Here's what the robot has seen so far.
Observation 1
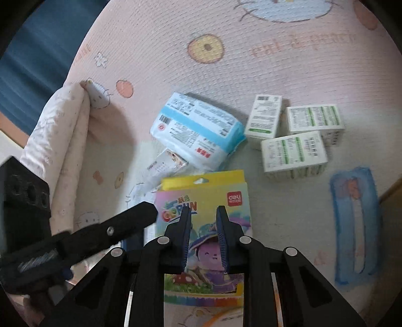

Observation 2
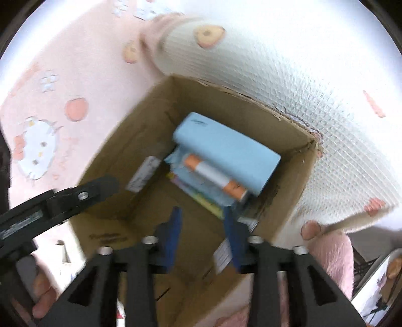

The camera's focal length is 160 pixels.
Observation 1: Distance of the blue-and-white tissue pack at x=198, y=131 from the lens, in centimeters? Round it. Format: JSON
{"answer_cm": 26}

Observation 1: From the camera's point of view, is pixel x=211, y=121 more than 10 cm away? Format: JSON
{"answer": true}

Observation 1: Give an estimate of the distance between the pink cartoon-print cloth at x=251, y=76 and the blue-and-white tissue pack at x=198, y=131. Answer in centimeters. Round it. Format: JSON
{"answer_cm": 14}

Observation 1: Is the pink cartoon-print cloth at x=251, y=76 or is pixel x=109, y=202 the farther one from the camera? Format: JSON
{"answer": "pixel x=109, y=202"}

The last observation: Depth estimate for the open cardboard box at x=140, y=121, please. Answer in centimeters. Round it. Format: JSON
{"answer_cm": 21}

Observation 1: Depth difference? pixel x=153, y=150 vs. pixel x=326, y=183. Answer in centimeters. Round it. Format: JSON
{"answer_cm": 25}

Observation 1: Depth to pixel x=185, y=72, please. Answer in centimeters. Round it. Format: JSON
{"answer_cm": 27}

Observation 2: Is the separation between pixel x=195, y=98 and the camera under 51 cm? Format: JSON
{"answer": true}

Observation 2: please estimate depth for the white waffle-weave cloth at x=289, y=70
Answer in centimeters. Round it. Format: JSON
{"answer_cm": 13}

